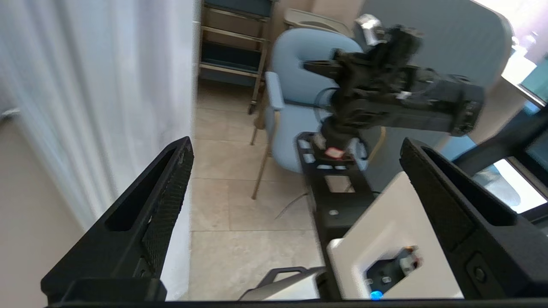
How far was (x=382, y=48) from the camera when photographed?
1.651 ft

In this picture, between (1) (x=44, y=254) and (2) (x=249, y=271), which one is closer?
(1) (x=44, y=254)

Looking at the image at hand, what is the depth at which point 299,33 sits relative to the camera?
1400mm

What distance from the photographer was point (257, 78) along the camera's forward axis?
6.623 feet

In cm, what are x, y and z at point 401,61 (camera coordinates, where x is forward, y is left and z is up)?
(50.3, -23.0, 17.2)

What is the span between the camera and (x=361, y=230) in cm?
42.0

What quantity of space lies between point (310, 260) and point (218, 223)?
495 millimetres

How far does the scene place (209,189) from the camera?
1.518 metres

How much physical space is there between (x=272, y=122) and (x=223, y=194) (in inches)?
19.99

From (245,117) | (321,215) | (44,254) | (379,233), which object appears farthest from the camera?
(245,117)

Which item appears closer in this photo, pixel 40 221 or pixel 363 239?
pixel 40 221

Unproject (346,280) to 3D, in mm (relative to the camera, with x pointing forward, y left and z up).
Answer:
(455, -119, -205)

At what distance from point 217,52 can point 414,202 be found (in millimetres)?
1986

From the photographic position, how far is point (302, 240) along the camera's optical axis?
1470mm

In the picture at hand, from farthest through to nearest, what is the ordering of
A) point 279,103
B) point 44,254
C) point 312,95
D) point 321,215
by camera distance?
1. point 312,95
2. point 279,103
3. point 321,215
4. point 44,254

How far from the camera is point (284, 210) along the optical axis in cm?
156.5

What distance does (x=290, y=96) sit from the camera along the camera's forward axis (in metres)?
1.548

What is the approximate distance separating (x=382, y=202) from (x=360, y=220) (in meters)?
0.061

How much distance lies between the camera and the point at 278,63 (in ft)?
4.663

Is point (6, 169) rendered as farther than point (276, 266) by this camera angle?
No

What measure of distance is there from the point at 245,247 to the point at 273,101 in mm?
709

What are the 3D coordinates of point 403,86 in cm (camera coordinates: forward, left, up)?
(54.4, -25.2, 13.7)

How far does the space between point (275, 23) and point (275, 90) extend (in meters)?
0.841
